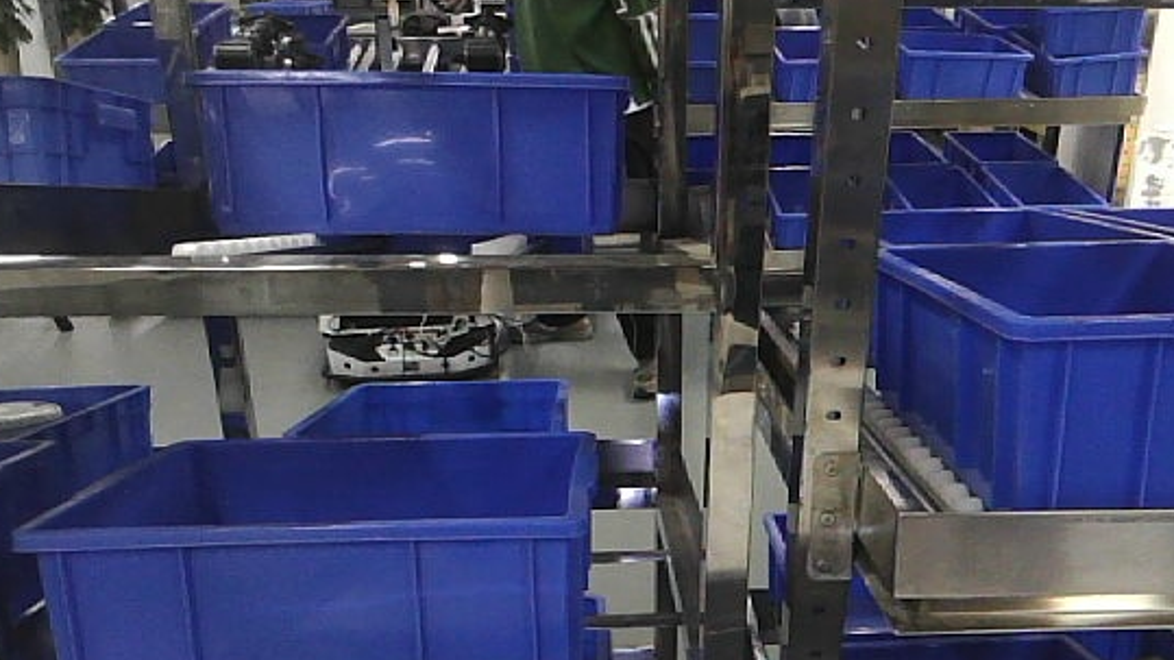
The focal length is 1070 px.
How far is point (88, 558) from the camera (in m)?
0.918
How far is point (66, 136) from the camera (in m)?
1.217
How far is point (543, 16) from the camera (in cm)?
308.5
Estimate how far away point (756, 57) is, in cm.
76.3
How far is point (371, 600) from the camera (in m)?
0.927
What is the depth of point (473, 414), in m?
1.642
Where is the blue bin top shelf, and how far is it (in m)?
(286, 151), 1.193 m
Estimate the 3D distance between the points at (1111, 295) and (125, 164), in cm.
121.8
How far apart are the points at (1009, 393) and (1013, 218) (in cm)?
96.8
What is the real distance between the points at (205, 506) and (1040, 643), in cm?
109.4
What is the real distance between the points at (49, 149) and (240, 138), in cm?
21.2
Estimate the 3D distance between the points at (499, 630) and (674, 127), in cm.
83.3
